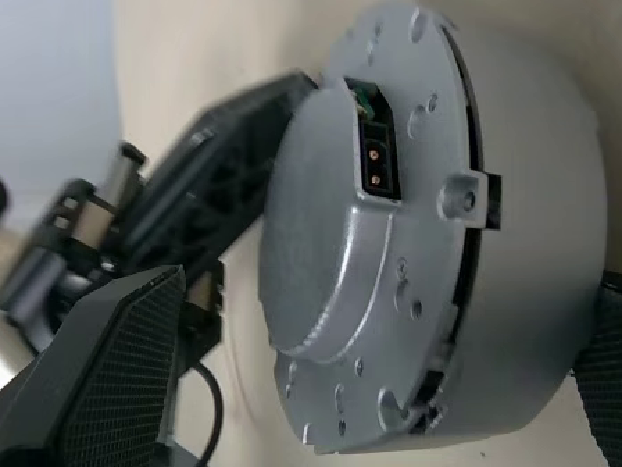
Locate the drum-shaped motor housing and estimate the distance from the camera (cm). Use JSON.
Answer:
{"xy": [529, 209], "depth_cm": 7.9}

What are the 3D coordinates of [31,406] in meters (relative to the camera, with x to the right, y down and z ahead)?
(-0.030, 0.019, 0.058)

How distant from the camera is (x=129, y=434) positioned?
0.07 m

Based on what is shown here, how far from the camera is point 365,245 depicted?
0.09 metres

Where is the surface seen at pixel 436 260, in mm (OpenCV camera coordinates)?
(18, 4, 77)

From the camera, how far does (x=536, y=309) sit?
79mm

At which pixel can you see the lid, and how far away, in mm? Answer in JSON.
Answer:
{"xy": [351, 238], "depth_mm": 86}

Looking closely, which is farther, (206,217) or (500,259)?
(206,217)

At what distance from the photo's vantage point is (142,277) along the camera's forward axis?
9.0cm

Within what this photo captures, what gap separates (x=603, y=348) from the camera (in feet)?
0.26

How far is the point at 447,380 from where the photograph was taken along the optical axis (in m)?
0.08

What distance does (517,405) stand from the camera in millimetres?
86

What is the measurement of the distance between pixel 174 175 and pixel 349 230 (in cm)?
6.3

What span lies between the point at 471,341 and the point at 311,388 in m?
0.04

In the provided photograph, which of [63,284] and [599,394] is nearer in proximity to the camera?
[599,394]

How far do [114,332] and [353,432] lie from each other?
4.1cm

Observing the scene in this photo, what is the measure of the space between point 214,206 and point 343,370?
0.192 feet

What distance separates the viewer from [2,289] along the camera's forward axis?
137 millimetres
